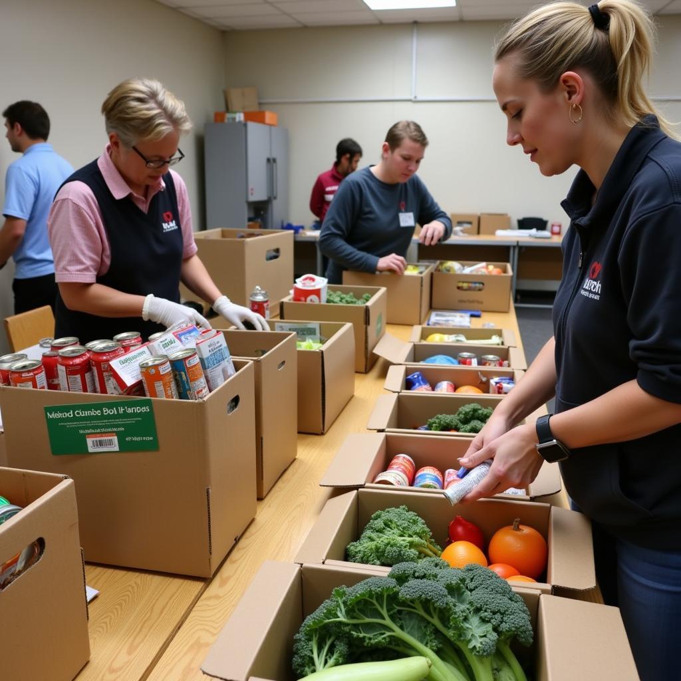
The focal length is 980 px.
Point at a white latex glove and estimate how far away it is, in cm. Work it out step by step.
Position in the image: (170, 312)
Edge pixels: (142, 306), (209, 324)
Apparent size = sqrt((209 - 142)^2 + (324 - 306)^2) = 69 px
Actual size ≈ 18.0 cm
Depth = focal length * actual size / apparent size = 980 * 18.0 / 69 = 255.7 cm
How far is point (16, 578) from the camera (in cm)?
149.9
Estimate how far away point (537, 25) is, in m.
1.740
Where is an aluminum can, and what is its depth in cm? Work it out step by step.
Position in the image: (104, 367)
Edge pixels: (105, 394), (106, 340)
Apparent size = sqrt((106 - 105)^2 + (394 - 340)^2) = 54 px
Actual size ≈ 10.2 cm
Depth = focal length * actual size / apparent size = 980 * 10.2 / 54 = 185.1 cm
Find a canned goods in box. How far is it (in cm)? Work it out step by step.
Position in the image: (189, 374)
Edge pixels: (179, 350), (197, 399)
Apparent size = sqrt((197 - 179)^2 + (399 - 350)^2) = 52 px
Actual size ≈ 9.7 cm
Depth = focal length * actual size / apparent size = 980 * 9.7 / 52 = 182.8 cm
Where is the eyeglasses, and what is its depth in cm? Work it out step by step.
Position in the image: (159, 161)
Edge pixels: (132, 149), (181, 160)
Apparent size = sqrt((181 - 132)^2 + (160 - 149)^2) = 50 px
Actual size ≈ 12.8 cm
Depth = focal length * actual size / apparent size = 980 * 12.8 / 50 = 250.9 cm
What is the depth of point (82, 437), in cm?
182.8
